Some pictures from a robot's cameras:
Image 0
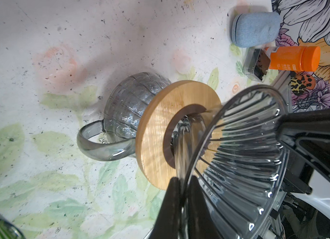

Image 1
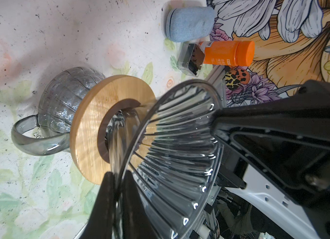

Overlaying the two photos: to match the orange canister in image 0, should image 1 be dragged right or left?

right

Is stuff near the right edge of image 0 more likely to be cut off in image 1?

no

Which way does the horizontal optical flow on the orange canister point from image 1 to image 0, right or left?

right

